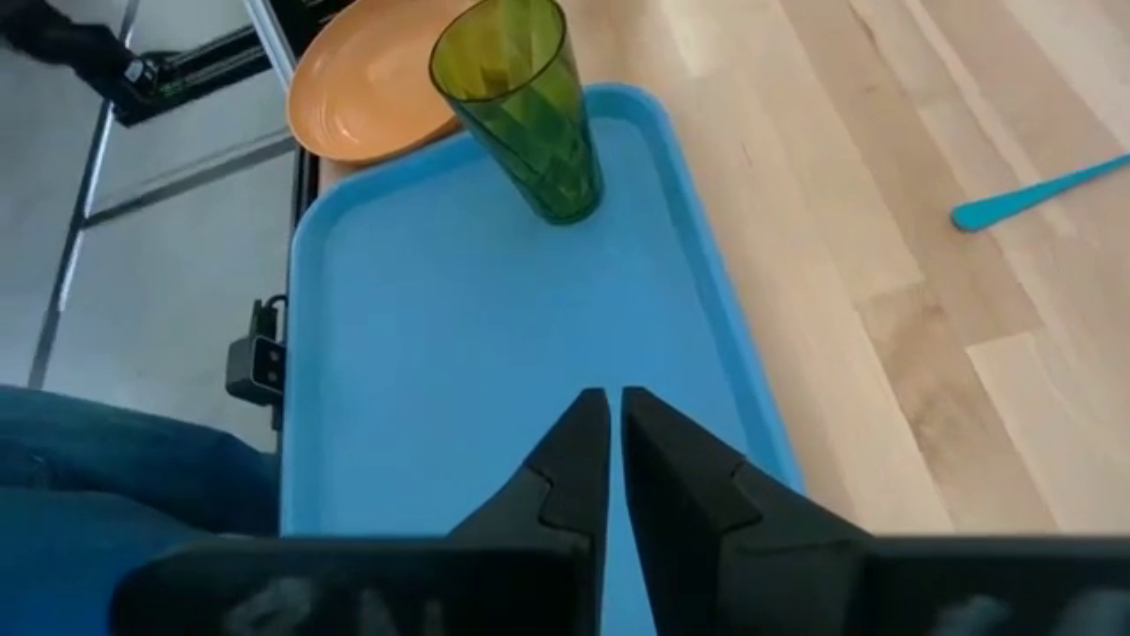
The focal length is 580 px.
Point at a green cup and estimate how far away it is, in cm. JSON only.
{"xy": [504, 69], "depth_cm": 39.6}
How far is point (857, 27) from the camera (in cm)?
46.8
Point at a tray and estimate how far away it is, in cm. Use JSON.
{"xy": [472, 310], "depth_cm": 46.9}
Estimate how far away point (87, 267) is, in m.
2.156
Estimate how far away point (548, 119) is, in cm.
37.1
